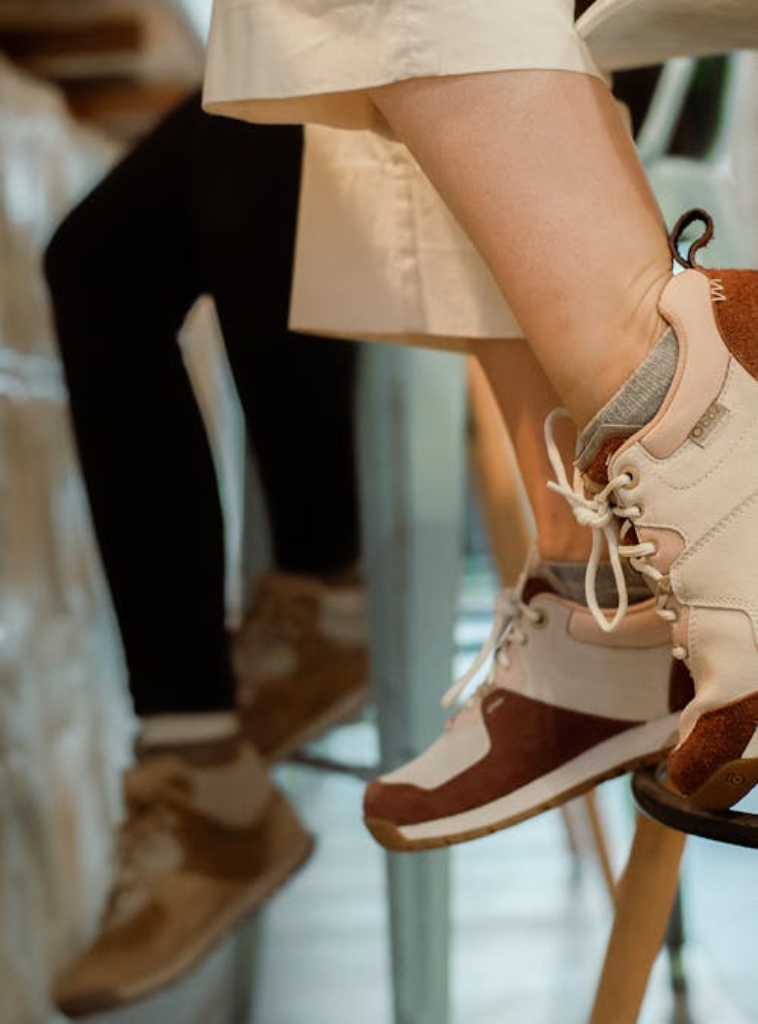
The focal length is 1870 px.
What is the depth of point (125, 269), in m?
1.928
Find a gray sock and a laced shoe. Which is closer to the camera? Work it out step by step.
Gray sock: at (632, 399), depth ≈ 110.4 cm
Laced shoe: at (534, 722), depth ≈ 128.6 cm
Compare the depths: 110.4 < 128.6
Closer to the camera: gray sock
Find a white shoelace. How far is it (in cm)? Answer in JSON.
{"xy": [608, 533], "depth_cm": 114.5}
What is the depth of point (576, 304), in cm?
111.9
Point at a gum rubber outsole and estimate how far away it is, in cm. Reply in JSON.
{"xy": [561, 798], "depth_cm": 126.6}
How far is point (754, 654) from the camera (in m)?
1.090
